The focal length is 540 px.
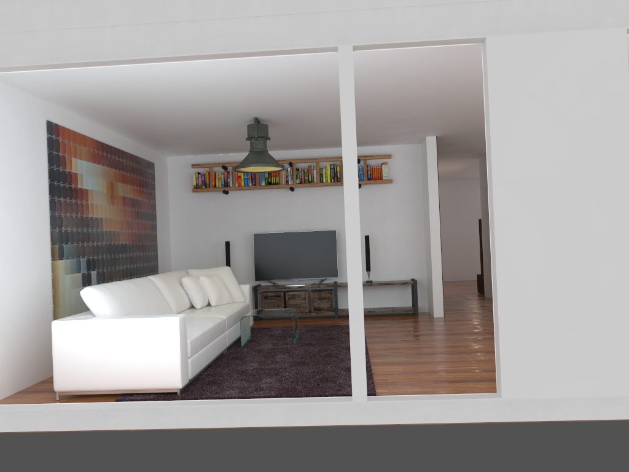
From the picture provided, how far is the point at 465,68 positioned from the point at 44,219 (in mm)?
3907

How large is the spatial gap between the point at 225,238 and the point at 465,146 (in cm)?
400

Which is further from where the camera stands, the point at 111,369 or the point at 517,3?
the point at 111,369

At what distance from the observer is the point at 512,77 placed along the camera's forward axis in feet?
10.3

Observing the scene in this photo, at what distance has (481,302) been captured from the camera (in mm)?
8970

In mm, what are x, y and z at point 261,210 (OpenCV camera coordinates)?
(-795, -386, 8250)

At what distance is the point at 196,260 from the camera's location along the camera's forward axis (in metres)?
8.31

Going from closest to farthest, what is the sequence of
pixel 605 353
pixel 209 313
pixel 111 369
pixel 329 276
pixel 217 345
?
pixel 605 353 → pixel 111 369 → pixel 217 345 → pixel 209 313 → pixel 329 276

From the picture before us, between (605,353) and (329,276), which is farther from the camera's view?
(329,276)

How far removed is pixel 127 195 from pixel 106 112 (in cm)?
143

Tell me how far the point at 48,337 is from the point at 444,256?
10381 millimetres

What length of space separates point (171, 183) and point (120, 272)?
228cm

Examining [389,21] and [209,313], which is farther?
[209,313]

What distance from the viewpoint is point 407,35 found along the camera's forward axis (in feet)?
10.8

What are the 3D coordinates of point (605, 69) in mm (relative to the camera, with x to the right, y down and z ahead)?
(1664, -954, 3117)

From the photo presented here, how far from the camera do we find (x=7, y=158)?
14.4 feet

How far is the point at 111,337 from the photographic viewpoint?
4.03 m

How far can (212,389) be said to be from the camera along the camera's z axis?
4157 millimetres

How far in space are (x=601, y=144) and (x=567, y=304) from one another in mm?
933

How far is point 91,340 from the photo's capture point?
4044mm

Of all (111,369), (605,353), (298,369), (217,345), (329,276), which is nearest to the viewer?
(605,353)

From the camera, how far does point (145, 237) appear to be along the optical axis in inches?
286

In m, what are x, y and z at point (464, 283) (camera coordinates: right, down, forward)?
(3.49, 1.11, 12.66)
